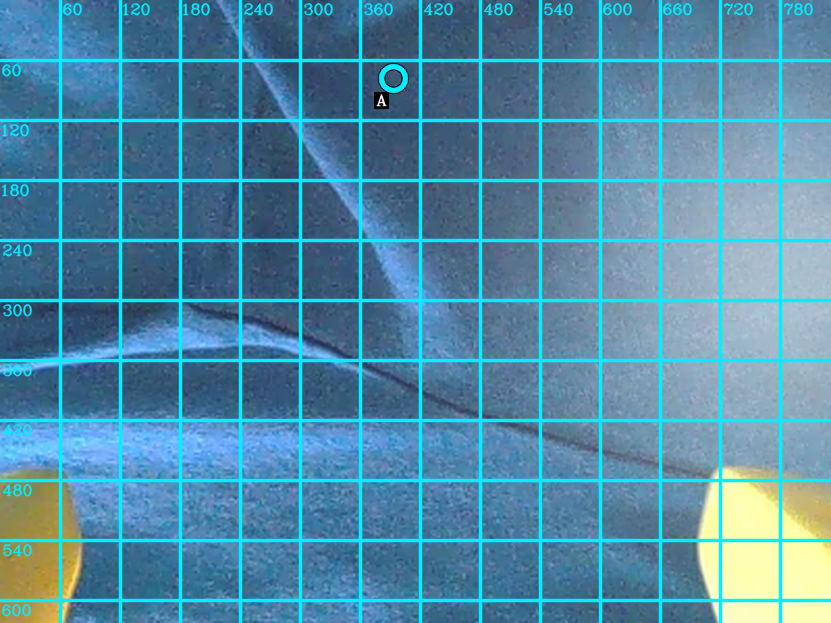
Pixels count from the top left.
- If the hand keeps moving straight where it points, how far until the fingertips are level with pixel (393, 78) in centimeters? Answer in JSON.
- {"answer_cm": 8.5}
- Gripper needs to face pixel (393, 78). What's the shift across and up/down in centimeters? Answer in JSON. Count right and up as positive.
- {"right_cm": 0.2, "up_cm": 2.5}
